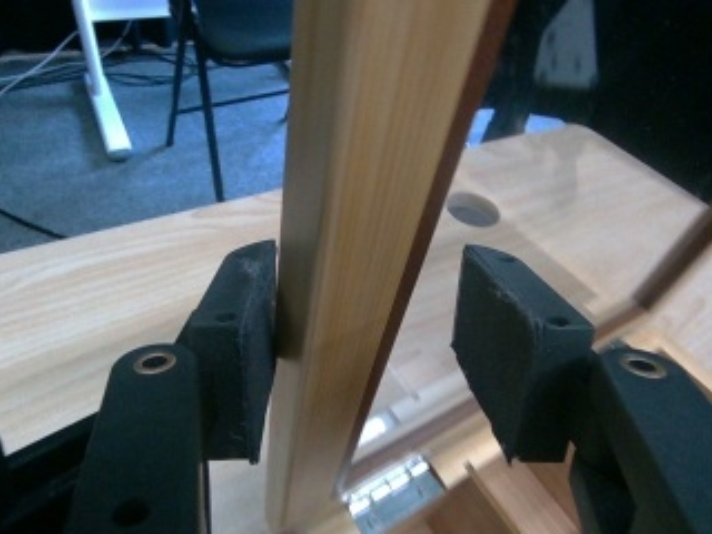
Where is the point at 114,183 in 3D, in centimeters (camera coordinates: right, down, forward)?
(-65.0, -22.4, 125.5)

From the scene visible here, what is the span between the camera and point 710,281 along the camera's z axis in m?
0.426

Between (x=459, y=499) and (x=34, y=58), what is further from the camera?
(x=34, y=58)

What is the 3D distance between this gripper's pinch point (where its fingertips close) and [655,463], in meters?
0.068

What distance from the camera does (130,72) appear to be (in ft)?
5.443

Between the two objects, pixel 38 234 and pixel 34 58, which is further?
pixel 34 58

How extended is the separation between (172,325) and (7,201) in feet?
3.789

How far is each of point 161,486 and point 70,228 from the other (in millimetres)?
1276

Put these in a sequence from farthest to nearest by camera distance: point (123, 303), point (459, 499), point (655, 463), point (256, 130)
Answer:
point (256, 130) → point (123, 303) → point (459, 499) → point (655, 463)

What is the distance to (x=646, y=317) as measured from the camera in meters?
0.264

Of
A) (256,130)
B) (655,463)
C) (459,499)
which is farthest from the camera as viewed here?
(256,130)

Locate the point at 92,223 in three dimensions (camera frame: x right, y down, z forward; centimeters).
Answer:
(-65.2, -10.7, 114.9)

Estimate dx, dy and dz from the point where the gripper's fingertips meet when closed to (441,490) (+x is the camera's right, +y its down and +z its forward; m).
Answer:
(0.031, 0.081, 0.078)

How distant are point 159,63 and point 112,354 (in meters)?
1.761

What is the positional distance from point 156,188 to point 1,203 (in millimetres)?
376

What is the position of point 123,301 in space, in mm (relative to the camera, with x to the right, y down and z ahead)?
(-155, 23, 312)

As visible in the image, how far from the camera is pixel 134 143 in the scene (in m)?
1.386

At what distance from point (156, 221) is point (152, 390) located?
1.108 feet

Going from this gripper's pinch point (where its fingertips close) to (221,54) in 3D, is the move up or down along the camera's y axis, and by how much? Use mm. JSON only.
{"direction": "up", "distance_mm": 454}

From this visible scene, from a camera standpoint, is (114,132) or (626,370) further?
(114,132)

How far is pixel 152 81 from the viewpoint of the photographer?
1.642 m

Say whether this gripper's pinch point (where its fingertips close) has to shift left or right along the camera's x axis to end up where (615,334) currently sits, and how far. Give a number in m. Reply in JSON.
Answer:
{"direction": "right", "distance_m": 0.128}

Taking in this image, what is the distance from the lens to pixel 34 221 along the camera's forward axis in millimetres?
1122

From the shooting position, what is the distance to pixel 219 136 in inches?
57.28

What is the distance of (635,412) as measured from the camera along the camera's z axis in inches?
2.47

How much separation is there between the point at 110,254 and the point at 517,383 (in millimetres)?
329

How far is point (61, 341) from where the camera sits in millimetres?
285
